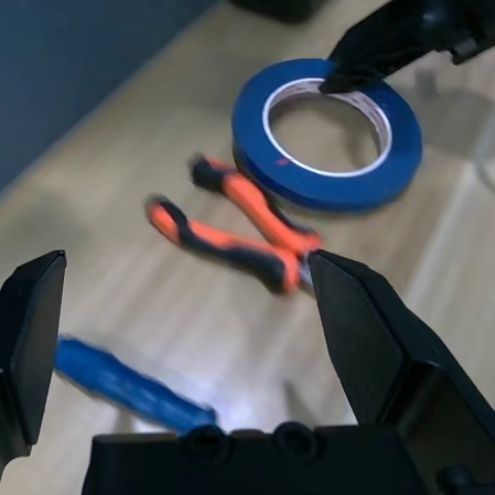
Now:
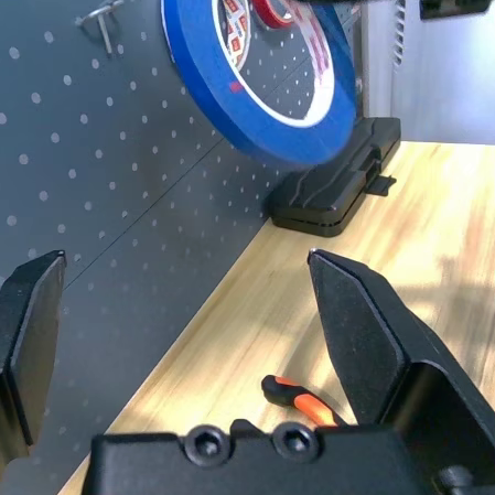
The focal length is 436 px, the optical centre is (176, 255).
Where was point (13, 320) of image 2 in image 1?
on the gripper
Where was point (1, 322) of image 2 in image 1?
on the gripper
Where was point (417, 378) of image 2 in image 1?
on the gripper
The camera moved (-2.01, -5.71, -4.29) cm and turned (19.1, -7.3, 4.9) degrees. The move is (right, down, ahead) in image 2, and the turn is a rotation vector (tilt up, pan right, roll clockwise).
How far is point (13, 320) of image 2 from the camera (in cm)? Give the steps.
Match in image 1: it moves with the camera, so can't triangulate
Depth: about 8.9 cm
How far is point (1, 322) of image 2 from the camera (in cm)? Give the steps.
Match in image 1: it moves with the camera, so can't triangulate
Depth: about 8.9 cm
